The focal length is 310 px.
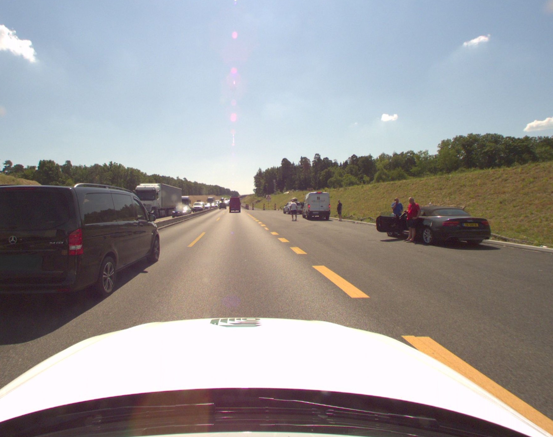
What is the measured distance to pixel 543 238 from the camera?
11.9 meters

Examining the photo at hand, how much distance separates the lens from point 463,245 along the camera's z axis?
11.9 m

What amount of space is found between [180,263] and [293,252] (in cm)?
366

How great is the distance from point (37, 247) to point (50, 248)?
0.46 ft

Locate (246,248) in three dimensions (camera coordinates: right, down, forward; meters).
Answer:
(-1.13, 1.02, 10.63)

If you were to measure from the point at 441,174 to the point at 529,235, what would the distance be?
15511mm

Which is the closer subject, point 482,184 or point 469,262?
point 469,262

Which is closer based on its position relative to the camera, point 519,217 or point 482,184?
point 519,217

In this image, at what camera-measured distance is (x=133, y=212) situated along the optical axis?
6520mm

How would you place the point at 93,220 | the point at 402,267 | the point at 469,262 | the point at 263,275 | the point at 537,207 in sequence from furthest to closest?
the point at 537,207 → the point at 469,262 → the point at 402,267 → the point at 263,275 → the point at 93,220

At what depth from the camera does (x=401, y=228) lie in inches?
562

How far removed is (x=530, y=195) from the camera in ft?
50.8

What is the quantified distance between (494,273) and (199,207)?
50860mm

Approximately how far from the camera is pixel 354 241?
42.8ft

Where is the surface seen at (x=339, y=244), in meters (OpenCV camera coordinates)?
(2.21, 0.95, 12.02)

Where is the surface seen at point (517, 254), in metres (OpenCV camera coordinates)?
(6.72, 0.98, 9.99)

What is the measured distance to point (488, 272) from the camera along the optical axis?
7.48m

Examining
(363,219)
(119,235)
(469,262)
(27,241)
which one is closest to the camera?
(27,241)

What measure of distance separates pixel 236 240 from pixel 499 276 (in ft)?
28.0

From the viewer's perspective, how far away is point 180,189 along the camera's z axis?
148 feet

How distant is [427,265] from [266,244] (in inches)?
210

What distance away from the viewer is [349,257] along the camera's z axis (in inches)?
364
